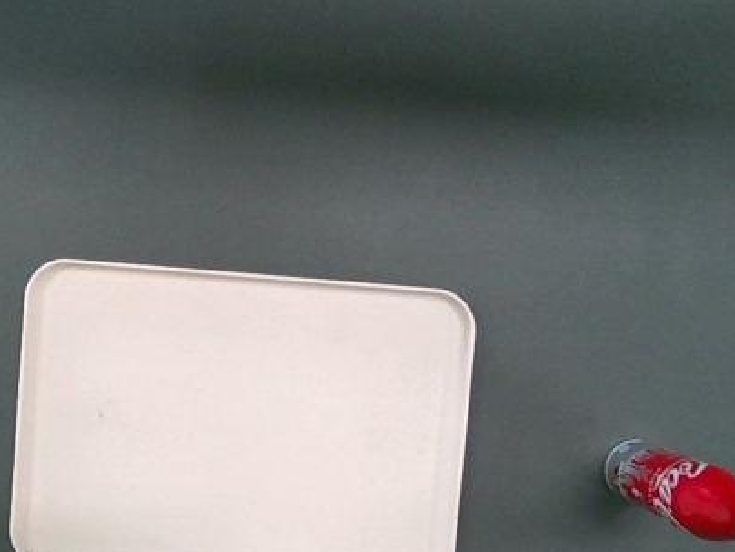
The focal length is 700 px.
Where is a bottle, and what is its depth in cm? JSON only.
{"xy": [695, 494], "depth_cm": 46.6}
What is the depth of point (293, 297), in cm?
59.4
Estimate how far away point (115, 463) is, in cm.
59.7
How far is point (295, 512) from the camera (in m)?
0.597
